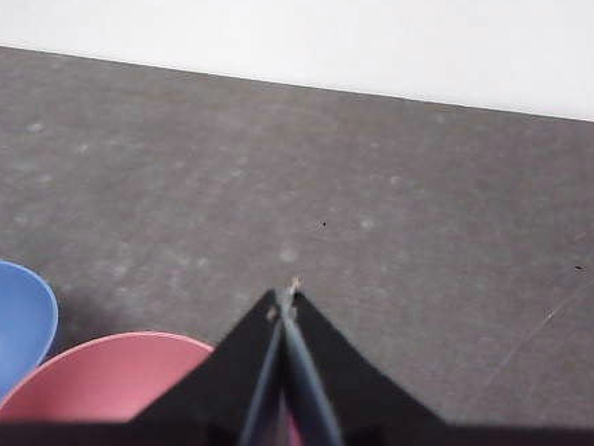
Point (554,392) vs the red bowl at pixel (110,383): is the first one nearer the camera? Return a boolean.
False
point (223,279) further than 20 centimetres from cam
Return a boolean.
True
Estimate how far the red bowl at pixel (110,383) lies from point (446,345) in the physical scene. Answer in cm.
Around 24.5 centimetres
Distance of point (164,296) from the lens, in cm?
Around 49.9 centimetres
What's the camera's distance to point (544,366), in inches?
Around 18.0 inches
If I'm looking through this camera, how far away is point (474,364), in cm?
Around 45.6 centimetres
